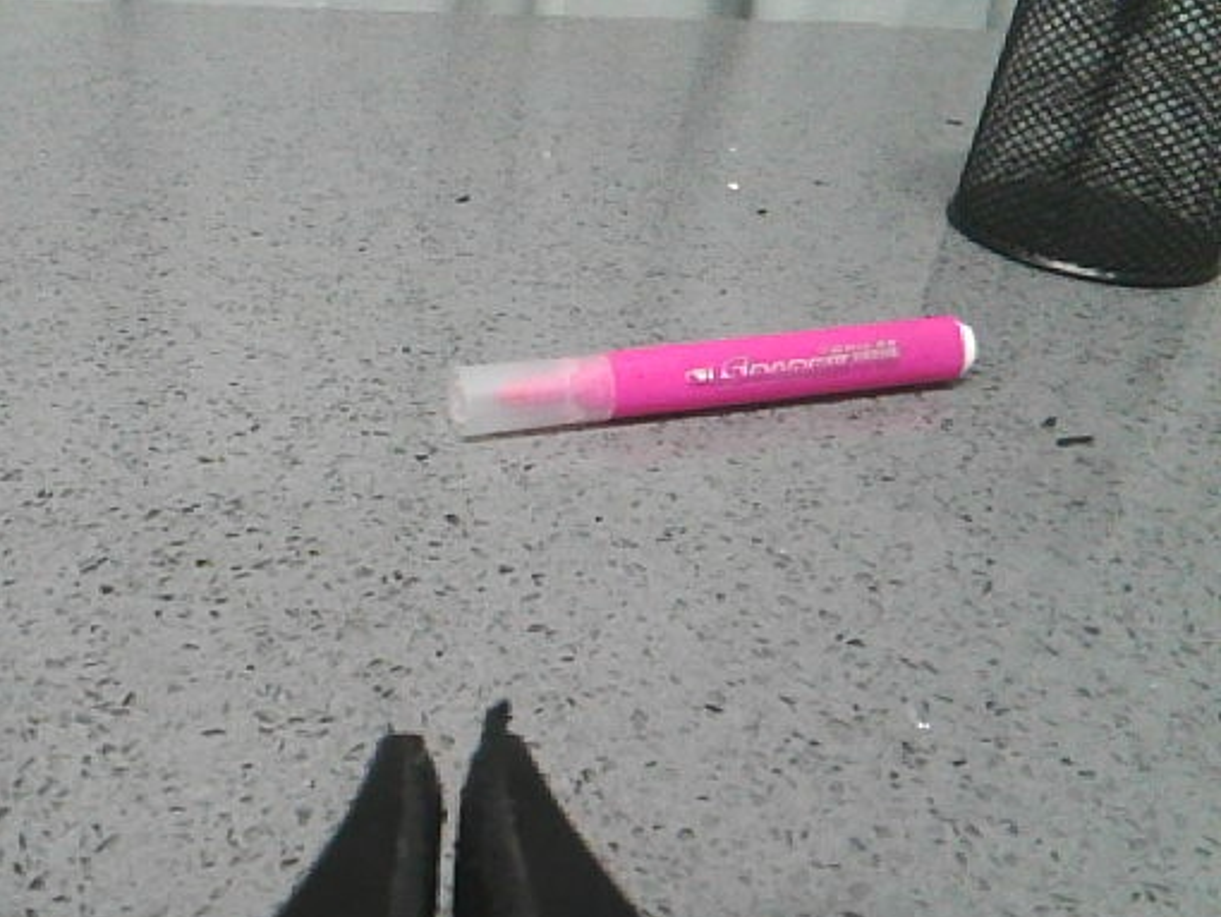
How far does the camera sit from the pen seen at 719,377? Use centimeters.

That's 26.7 cm.

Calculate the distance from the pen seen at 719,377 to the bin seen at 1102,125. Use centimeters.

Straight line: 15.7 cm.

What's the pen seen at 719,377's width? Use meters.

Approximately 0.016 m.

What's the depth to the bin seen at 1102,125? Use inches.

About 13.1 in.

